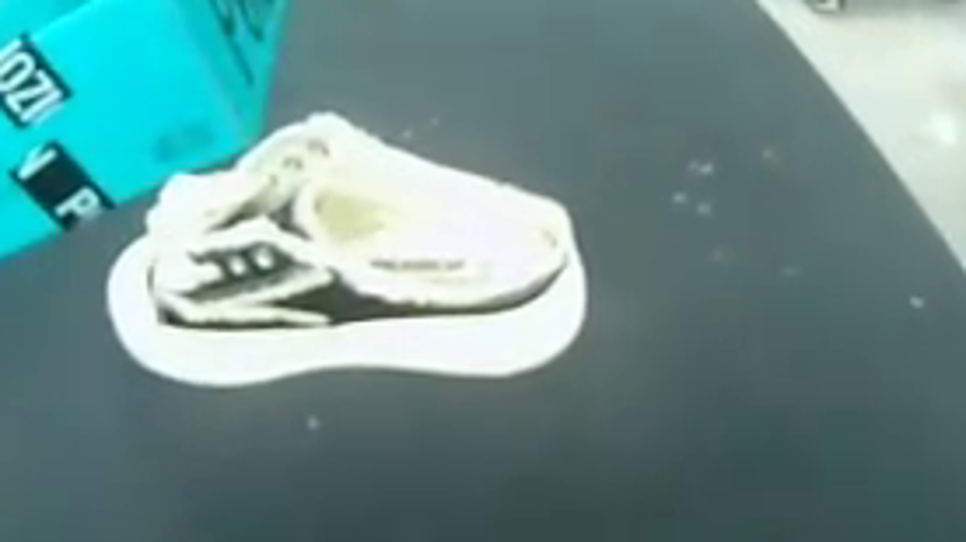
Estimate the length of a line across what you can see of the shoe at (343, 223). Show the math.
True size ≈ 11.5 cm
Edge pixels: (341, 119), (348, 364)
Apparent size = √((348 − 341)² + (364 − 119)²) = 245 px
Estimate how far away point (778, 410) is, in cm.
29.3
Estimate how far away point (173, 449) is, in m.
0.355
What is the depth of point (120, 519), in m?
0.333
